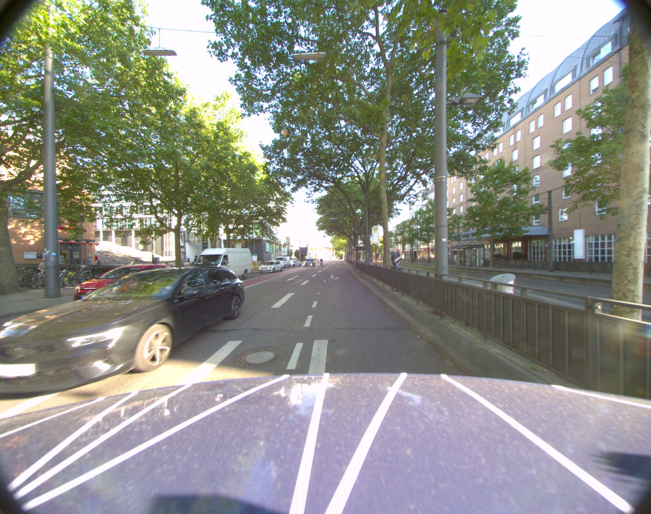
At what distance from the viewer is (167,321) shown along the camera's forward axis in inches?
143

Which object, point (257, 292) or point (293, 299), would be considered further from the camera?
point (257, 292)

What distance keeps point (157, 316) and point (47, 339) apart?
3.47 ft

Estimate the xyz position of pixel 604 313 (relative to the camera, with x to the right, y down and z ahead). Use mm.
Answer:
(8180, 1584, 6736)

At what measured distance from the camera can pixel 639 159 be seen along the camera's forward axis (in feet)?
6.82

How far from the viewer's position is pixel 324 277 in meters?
19.4

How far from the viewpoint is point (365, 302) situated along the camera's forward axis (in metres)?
8.28

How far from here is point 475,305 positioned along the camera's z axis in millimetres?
3651

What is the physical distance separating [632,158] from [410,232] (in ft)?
186

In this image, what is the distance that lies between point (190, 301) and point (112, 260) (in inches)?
2190

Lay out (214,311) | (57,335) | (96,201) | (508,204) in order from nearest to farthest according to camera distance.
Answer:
1. (57,335)
2. (214,311)
3. (96,201)
4. (508,204)

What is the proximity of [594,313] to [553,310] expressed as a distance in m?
7.21

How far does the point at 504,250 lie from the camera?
40058 millimetres

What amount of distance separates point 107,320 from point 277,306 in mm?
5069

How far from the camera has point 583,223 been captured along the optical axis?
88.6 ft

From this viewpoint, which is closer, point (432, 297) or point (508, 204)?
point (432, 297)

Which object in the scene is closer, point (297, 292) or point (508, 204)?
point (297, 292)

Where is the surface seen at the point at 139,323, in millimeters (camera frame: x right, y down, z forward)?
(-2595, 890, 3160)

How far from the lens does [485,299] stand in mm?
3376

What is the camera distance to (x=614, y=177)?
12093mm

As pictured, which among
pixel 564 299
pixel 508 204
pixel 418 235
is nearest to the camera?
pixel 564 299

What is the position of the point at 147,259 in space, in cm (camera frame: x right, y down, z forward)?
(-4064, 8, 5179)

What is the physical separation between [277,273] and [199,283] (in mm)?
22360
